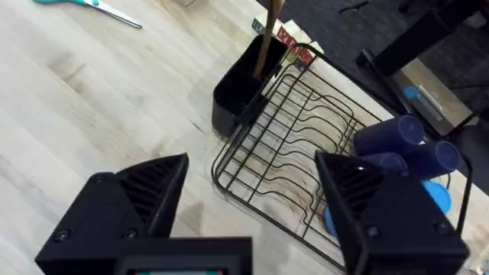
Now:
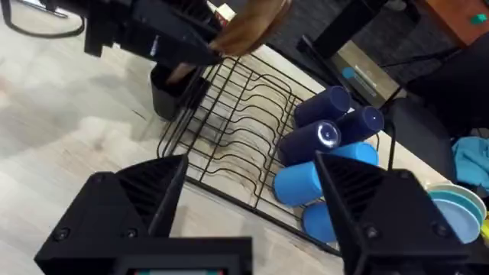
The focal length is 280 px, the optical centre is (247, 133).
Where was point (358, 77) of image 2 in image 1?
[422, 98]
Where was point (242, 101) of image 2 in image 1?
[299, 122]
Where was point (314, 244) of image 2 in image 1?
out of view
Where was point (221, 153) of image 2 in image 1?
[273, 174]
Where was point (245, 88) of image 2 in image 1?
[304, 108]
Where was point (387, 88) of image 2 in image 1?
[456, 113]
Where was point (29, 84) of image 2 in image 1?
[102, 88]
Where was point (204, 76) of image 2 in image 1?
[263, 93]
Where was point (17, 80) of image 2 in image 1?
[93, 84]
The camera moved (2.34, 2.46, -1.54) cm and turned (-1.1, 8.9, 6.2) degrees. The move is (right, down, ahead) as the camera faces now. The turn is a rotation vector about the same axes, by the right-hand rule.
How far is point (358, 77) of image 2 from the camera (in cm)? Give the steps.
Match in image 1: (422, 98)
Lens distortion: small
Without the rotation = (422, 98) rotated by (1.1, -8.9, -6.2) degrees = (362, 80)
Parallax in x = 362 - 358 = 4 px, too small to triangulate
Estimated depth: about 187.9 cm
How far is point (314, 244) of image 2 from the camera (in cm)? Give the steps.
Match in image 1: out of view, so can't triangulate
Estimated depth: about 52.1 cm
